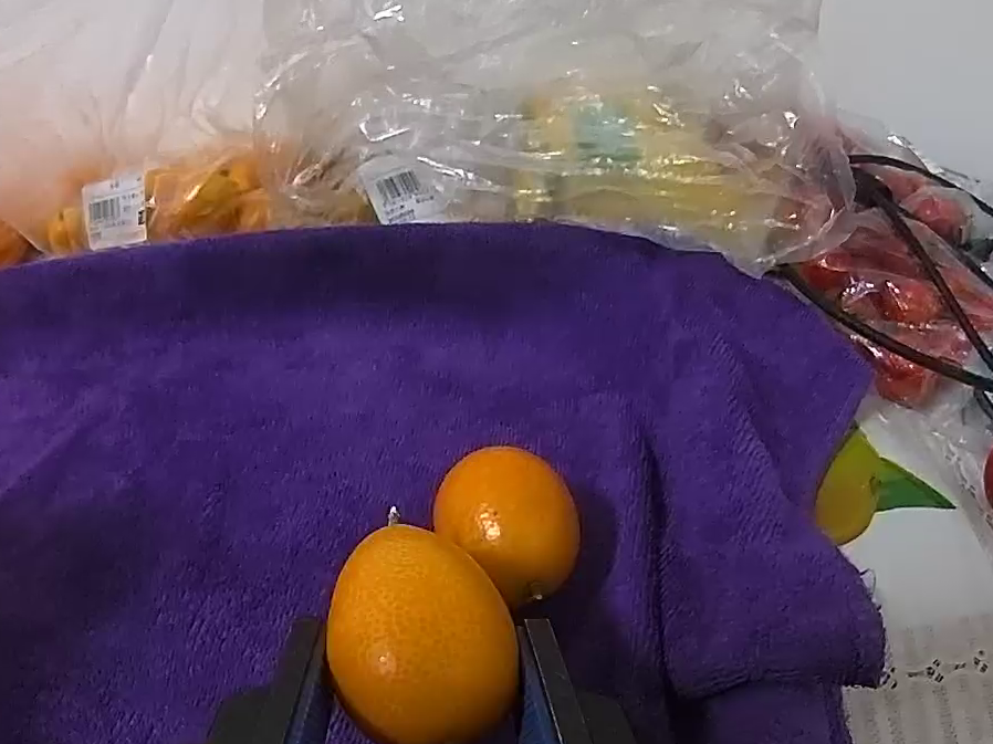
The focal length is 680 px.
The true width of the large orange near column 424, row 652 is 3 centimeters.
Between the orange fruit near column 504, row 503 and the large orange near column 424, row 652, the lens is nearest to the large orange.
